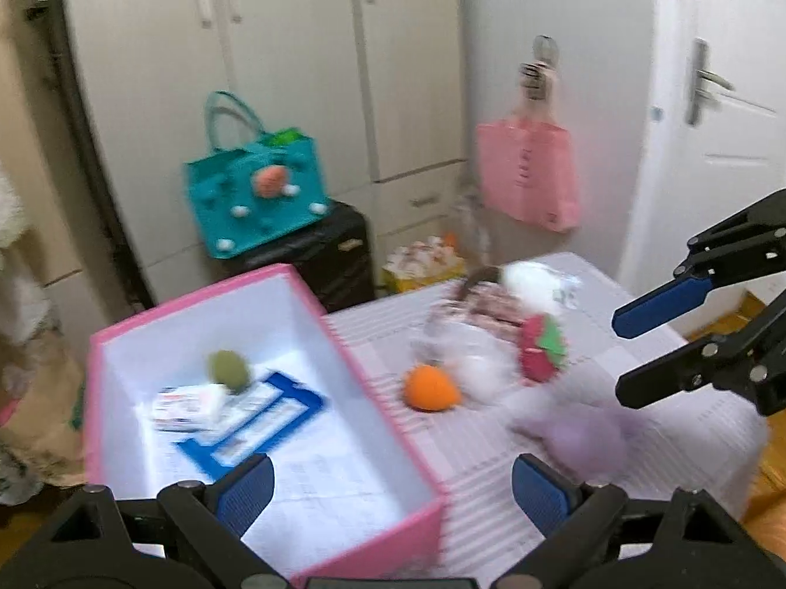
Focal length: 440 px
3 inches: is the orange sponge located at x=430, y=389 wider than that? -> No
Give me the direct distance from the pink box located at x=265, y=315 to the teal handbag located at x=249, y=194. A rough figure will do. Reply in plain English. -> Looks like 21 inches.
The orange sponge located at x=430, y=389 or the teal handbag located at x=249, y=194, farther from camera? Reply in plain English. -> The teal handbag is further away.
